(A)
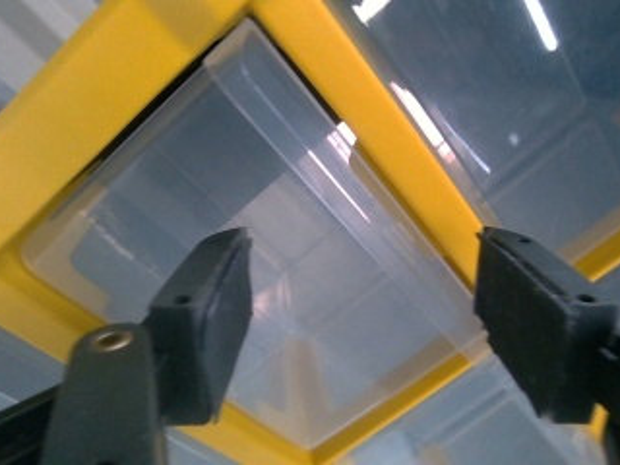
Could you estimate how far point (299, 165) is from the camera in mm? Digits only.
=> 91
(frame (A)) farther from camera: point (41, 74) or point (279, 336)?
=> point (279, 336)
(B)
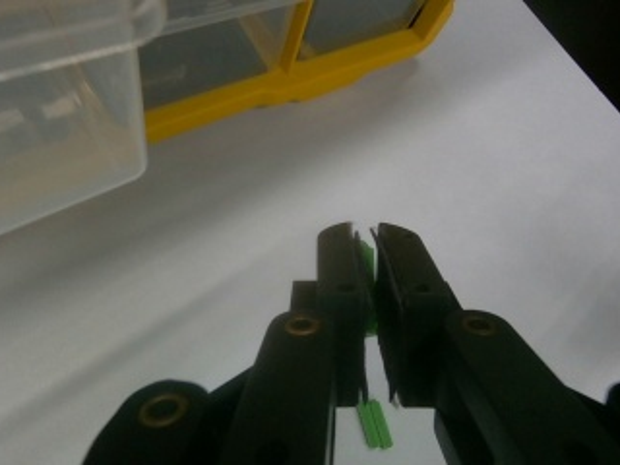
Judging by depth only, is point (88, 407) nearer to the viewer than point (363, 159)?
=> yes
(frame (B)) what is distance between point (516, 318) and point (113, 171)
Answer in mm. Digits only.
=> 271
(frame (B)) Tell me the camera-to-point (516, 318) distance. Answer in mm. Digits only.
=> 283
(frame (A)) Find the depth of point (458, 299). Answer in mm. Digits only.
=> 116
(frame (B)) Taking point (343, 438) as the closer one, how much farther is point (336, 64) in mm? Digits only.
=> 60
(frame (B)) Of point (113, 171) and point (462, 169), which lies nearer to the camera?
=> point (113, 171)
